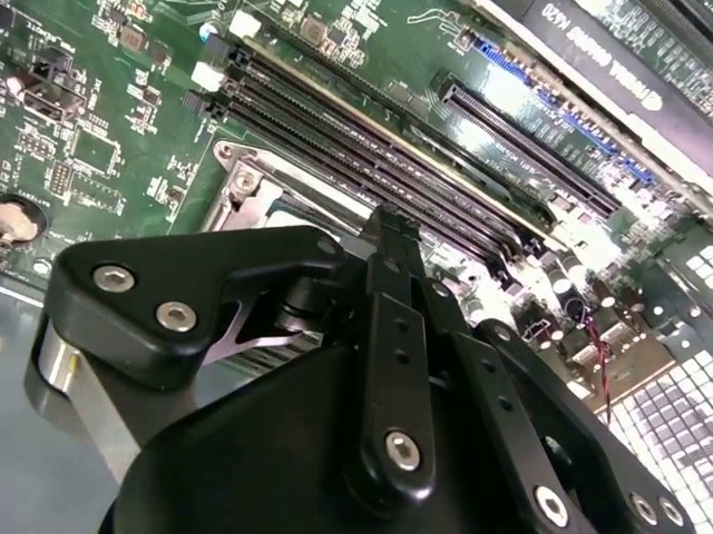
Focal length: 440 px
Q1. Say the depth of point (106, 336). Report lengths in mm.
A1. 68 mm

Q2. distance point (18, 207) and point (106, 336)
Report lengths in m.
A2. 0.162 m

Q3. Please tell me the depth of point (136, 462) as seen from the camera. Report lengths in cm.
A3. 5.5 cm

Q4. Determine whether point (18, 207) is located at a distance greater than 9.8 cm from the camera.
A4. Yes

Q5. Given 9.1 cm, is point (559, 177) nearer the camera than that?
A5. No

